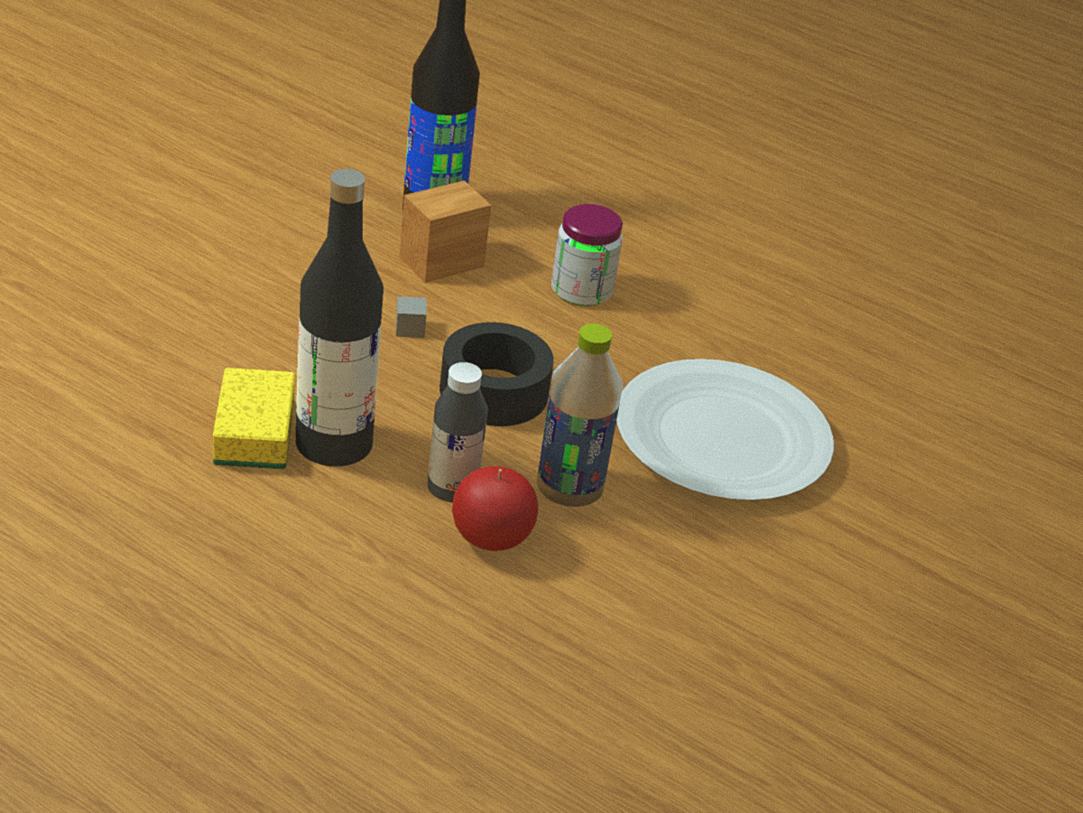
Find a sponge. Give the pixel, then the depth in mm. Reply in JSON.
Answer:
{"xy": [254, 418], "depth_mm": 1594}

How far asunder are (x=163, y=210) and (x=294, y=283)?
20.5 centimetres

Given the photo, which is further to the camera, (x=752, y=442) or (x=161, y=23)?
(x=161, y=23)

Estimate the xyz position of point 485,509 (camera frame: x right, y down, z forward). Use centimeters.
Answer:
(-5.0, 9.2, 149.8)

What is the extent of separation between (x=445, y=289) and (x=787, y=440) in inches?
16.75

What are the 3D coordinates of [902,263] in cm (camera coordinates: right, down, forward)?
(44.0, -17.4, 202.5)

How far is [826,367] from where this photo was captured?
6.024 ft

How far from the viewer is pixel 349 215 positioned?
1.462 meters

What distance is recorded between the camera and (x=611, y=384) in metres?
1.533

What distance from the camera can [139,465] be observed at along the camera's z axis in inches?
62.18

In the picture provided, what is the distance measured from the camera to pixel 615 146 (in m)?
2.167

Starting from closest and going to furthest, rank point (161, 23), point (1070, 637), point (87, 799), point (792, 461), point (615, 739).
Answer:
point (87, 799)
point (615, 739)
point (1070, 637)
point (792, 461)
point (161, 23)

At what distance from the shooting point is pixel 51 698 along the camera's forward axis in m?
1.349

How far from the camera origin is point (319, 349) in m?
1.527

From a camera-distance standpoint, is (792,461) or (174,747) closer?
(174,747)

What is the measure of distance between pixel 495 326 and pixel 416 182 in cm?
27.9

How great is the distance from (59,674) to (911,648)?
74.6cm

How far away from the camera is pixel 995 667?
1.503 metres
